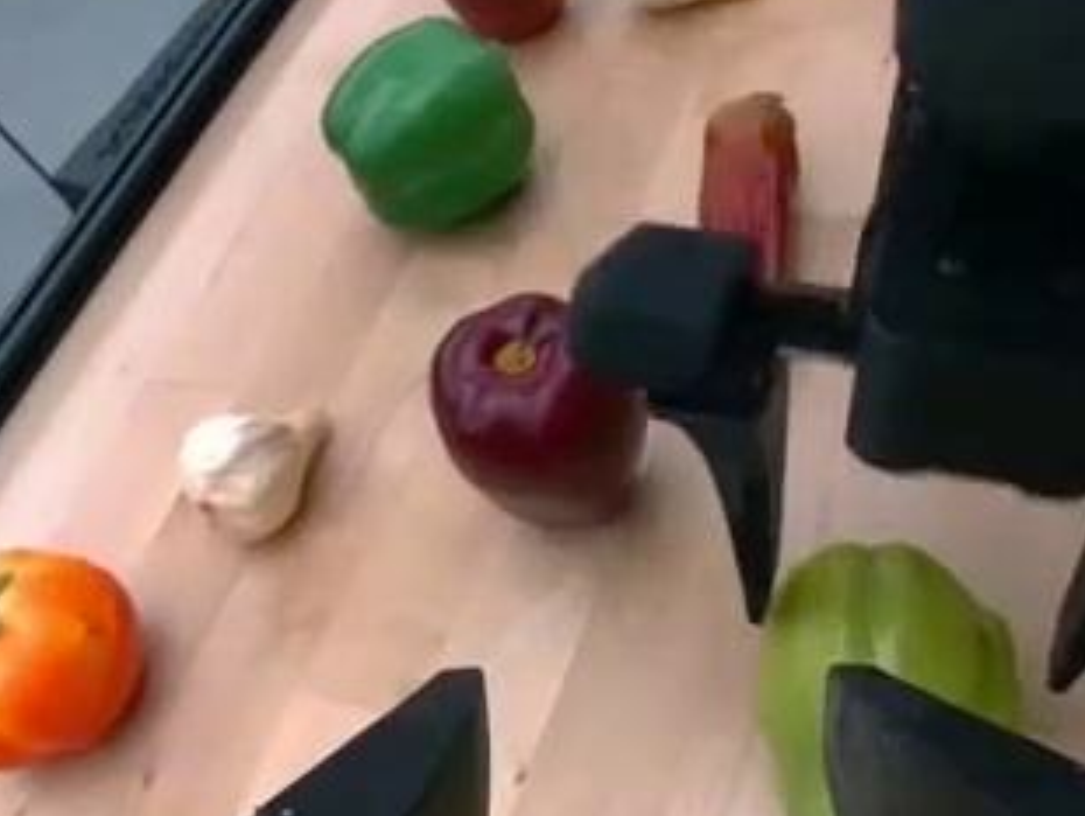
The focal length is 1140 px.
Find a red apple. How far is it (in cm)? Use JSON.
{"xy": [540, 422], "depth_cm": 35.8}
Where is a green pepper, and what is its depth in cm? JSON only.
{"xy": [432, 120], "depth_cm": 46.2}
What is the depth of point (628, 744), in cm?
37.1
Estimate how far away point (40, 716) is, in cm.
38.2
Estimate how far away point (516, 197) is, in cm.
51.4
